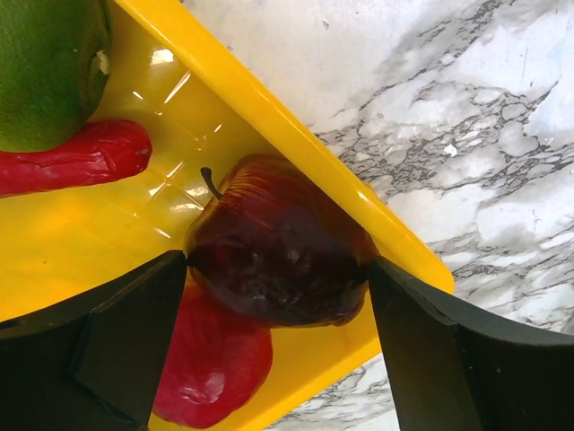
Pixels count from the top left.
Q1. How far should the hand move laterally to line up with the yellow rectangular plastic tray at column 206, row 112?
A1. left by 1.3 in

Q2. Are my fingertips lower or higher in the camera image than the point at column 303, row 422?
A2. higher

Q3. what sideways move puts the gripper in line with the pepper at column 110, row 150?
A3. left by 2.7 in

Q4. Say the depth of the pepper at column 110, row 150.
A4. 5.8 in

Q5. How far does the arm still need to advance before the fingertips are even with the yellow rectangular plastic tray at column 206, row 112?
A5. 2.6 in

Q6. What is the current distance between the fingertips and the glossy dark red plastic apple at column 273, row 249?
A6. 0.9 in

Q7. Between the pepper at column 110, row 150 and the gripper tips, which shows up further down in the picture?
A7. the gripper tips

